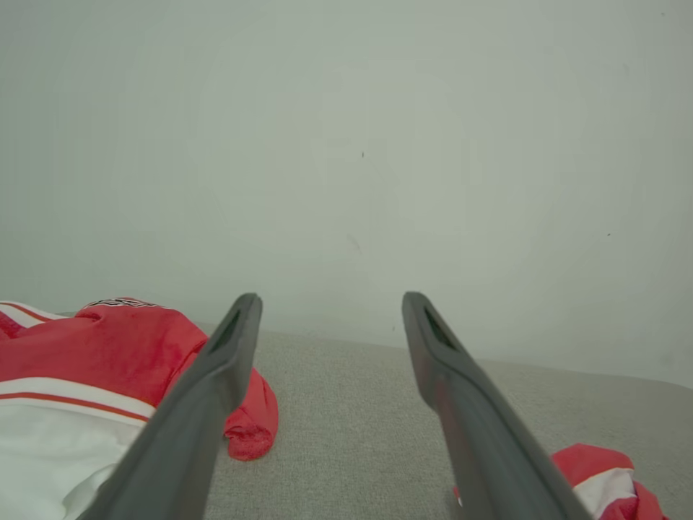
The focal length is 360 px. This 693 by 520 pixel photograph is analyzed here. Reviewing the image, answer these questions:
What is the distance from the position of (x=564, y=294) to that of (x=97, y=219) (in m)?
0.918

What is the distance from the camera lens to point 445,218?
2.216 feet

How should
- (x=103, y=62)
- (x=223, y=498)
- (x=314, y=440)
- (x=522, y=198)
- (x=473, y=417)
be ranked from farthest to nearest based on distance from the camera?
(x=522, y=198)
(x=103, y=62)
(x=314, y=440)
(x=223, y=498)
(x=473, y=417)

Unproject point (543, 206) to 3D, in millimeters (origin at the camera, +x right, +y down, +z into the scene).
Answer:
(377, -101, 700)

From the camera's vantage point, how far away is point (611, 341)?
842 mm

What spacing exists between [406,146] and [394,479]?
20.12 inches

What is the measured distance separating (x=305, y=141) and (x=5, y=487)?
53.8 cm

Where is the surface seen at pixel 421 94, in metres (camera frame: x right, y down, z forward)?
(0.127, -0.277, 0.596)

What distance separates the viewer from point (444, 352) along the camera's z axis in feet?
0.265

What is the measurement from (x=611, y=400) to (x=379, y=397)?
324mm

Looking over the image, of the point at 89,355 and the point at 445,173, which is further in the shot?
the point at 445,173

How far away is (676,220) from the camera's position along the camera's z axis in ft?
2.485

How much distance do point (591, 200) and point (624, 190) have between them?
73 mm

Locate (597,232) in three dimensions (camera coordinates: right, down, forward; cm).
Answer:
(50.4, -5.6, 73.6)

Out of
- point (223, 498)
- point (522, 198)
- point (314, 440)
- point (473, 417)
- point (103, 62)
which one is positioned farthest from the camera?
point (522, 198)

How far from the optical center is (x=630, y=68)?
25.13 inches

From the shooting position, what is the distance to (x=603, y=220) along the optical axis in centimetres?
73.1

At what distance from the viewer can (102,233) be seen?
22.93 inches

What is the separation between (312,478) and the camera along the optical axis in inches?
9.55

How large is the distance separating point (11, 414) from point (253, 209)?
0.457 m

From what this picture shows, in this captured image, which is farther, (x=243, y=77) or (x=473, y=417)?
(x=243, y=77)

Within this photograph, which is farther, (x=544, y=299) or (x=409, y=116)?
(x=544, y=299)

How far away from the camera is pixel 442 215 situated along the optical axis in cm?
67.3
